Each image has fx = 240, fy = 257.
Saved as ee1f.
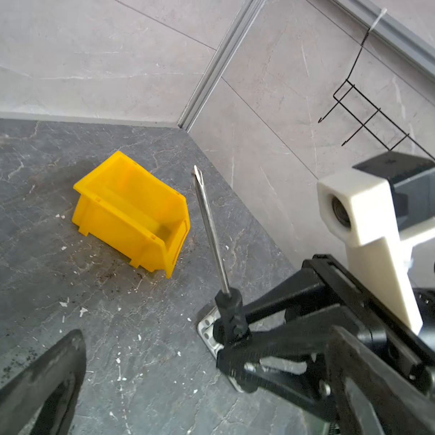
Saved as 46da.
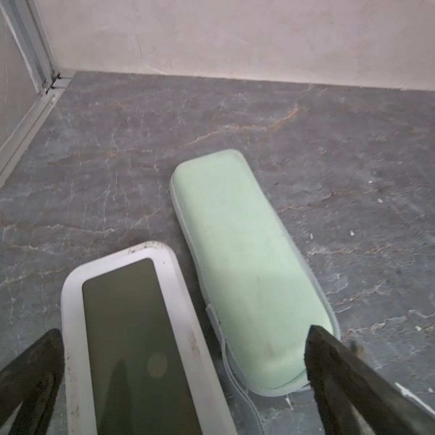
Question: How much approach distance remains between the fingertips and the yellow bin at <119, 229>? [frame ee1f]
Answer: 24.4 centimeters.

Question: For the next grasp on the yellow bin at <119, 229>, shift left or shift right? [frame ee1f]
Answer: Left.

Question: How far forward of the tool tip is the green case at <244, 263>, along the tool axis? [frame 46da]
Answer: 7.0 centimeters.

